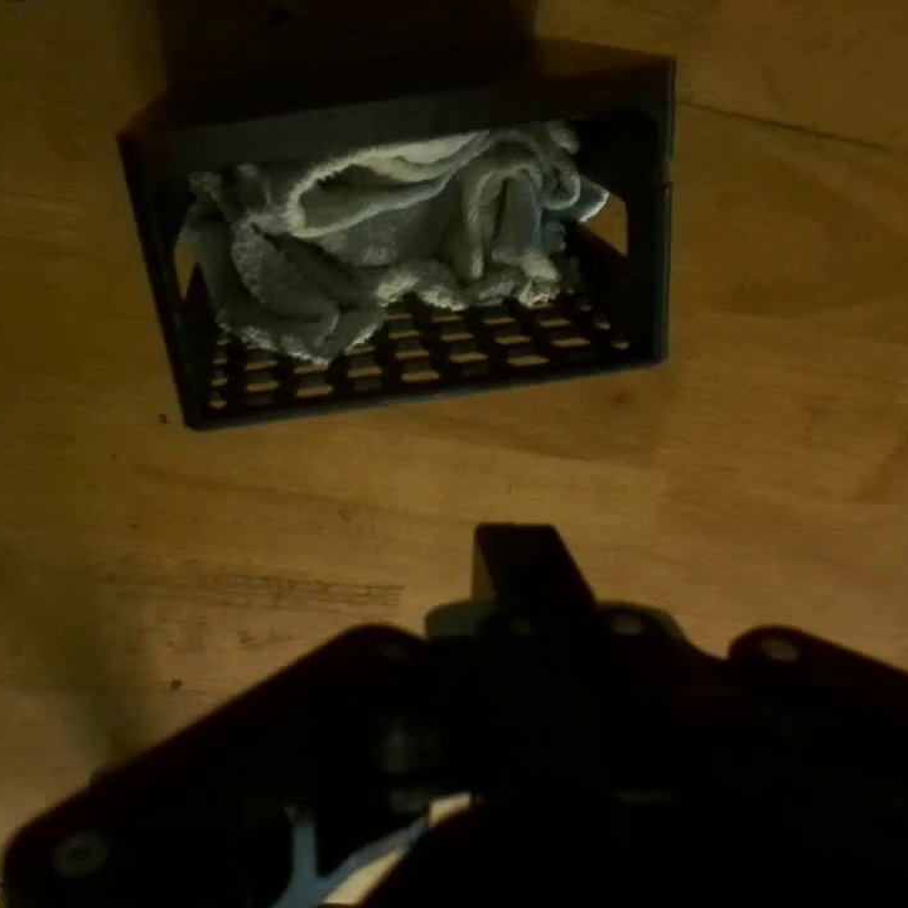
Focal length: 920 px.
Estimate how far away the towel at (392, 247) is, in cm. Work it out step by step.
Real size: about 12.1 cm
Edges: (203, 274), (567, 223)
Size in the image = sqrt((567 - 203)^2 + (274 - 223)^2) = 368 px
Distance = focal length * real size / size in the image = 920 * 12.1 / 368 = 30.2 cm
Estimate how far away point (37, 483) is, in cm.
40.6
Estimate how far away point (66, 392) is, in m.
0.388
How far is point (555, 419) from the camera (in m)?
0.411
